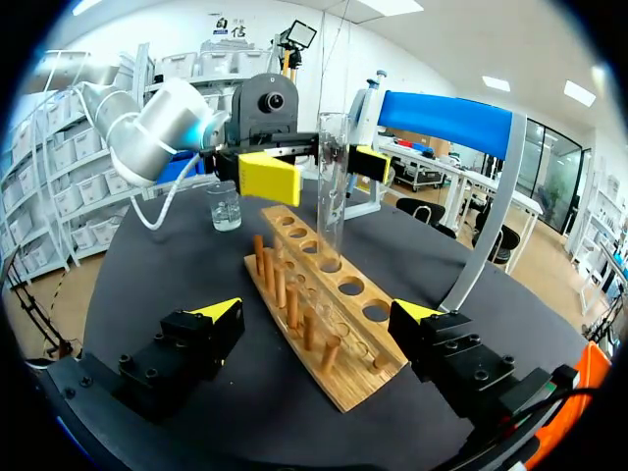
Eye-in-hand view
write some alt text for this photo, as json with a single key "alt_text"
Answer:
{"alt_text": "fisheye view from a robot gripper of a dark table in a bright lab, with white shelving and bins behind it"}
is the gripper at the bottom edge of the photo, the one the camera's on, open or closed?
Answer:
it's open, with its two jaws spread well apart.
Between point <328, 76> and point <415, 88>, which is at greater depth?
Answer:
point <415, 88>
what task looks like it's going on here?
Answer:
placing a clear tube in a wooden rack, or taking it out
In three-dimensional space, how far apart are the rack at <340, 377> and point <183, 295>? (in meters) Number only.
Answer:
0.22
